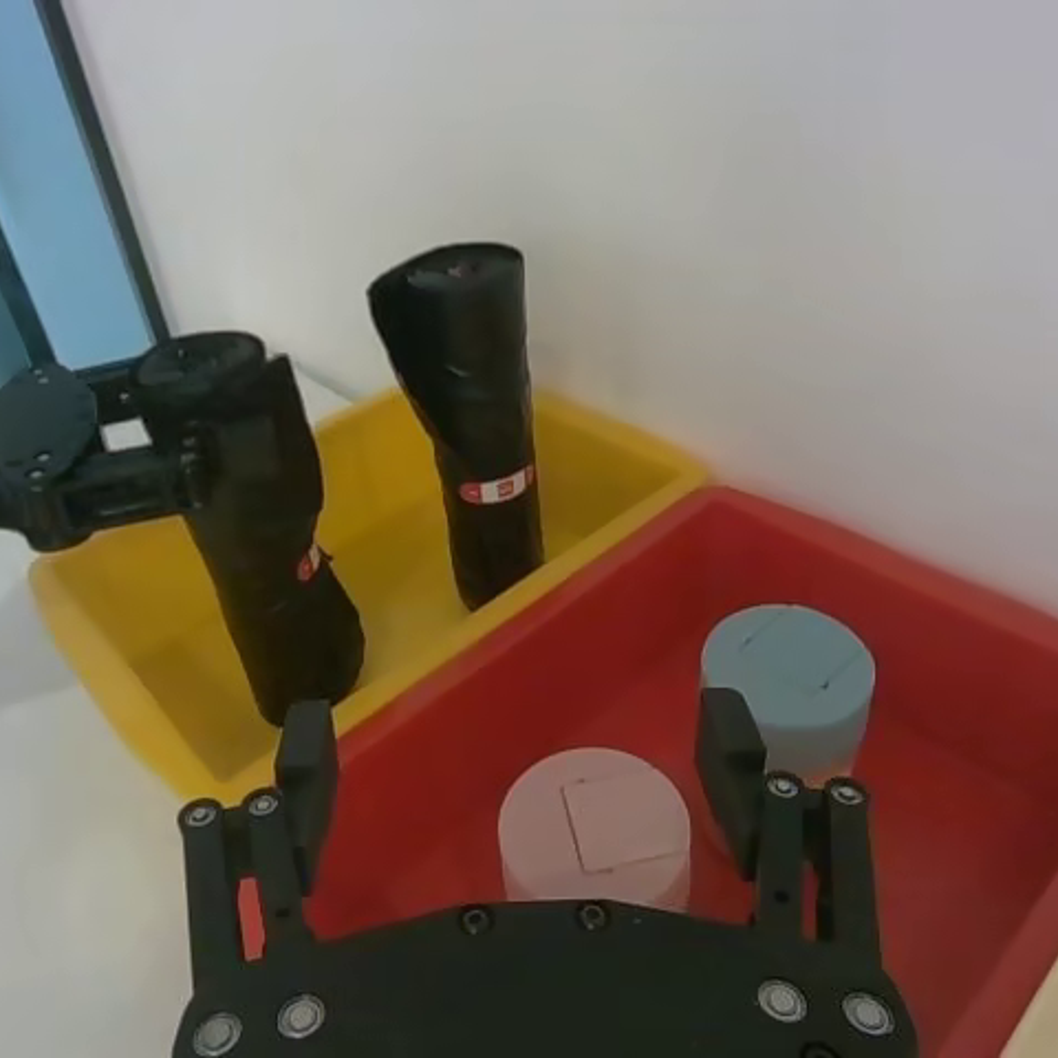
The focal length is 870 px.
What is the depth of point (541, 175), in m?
0.381
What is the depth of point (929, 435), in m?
0.294
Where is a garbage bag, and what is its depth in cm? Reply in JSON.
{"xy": [446, 309], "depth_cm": 30.9}
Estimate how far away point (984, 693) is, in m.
0.290
